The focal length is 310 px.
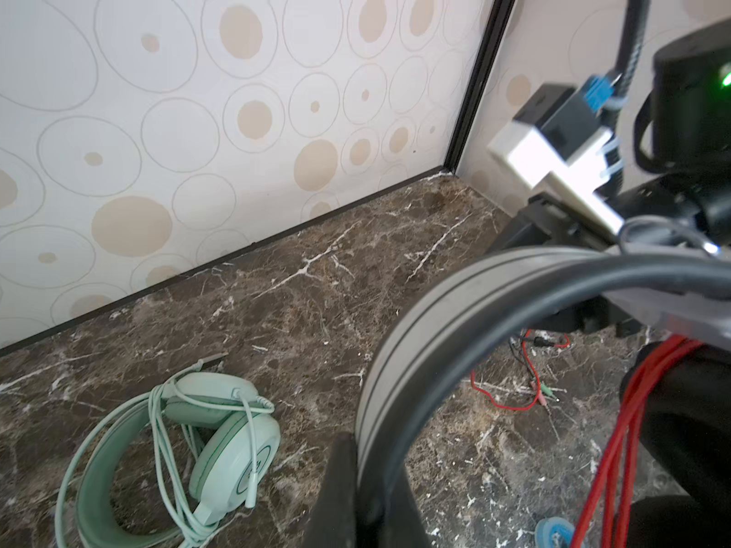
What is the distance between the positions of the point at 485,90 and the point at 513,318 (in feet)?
2.764

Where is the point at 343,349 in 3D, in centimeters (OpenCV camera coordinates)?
(-3.6, 11.3, 49.6)

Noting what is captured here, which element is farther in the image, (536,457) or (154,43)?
(536,457)

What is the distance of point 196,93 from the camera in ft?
1.395

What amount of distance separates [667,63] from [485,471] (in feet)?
1.401

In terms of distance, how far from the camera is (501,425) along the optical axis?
447 mm

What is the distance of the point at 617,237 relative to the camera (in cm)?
18.5

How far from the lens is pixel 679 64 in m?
0.171

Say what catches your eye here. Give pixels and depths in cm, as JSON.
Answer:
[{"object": "mint green headphones", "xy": [222, 436], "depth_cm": 31.5}]

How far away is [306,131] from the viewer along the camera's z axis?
1.860 ft

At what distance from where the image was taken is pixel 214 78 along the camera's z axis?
427 mm

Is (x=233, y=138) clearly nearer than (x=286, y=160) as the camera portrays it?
Yes

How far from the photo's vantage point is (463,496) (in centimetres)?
39.0

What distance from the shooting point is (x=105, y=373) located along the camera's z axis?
437 millimetres

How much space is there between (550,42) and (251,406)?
0.792m

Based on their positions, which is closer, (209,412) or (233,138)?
(209,412)

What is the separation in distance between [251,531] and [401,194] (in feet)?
2.129

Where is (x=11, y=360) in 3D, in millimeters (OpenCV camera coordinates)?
(-507, 116, 435)
